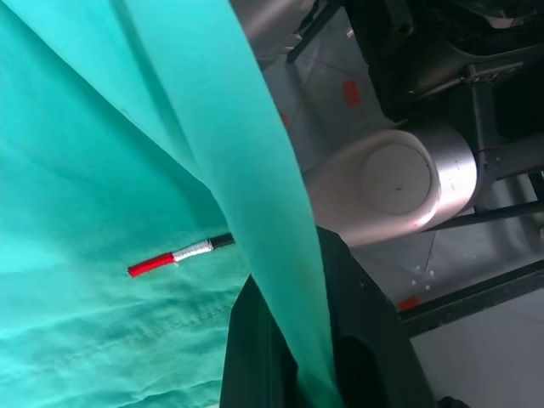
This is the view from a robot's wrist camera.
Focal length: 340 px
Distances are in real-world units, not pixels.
the spot at (71,185) distance from the spot at (136,283) ... 3.5 cm
range offset the spot at (388,181) behind the spot at (106,257) ... 15.3 cm
depth at the spot at (484,87) ... 24.9 cm
